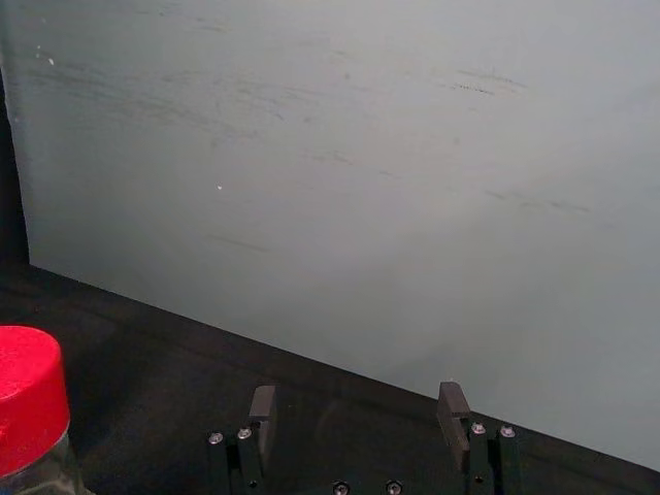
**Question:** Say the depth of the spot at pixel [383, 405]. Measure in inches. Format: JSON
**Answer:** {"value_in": 20.5}

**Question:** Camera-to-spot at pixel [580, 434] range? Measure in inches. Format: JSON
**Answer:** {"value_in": 25.9}

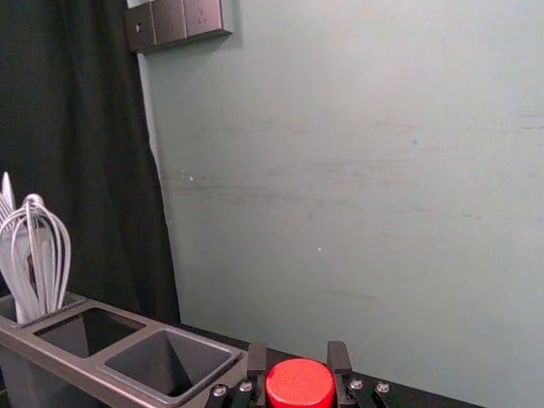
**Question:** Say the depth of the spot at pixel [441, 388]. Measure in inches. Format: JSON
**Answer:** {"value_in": 27.0}

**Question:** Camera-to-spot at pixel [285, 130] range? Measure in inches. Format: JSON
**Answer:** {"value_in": 29.1}

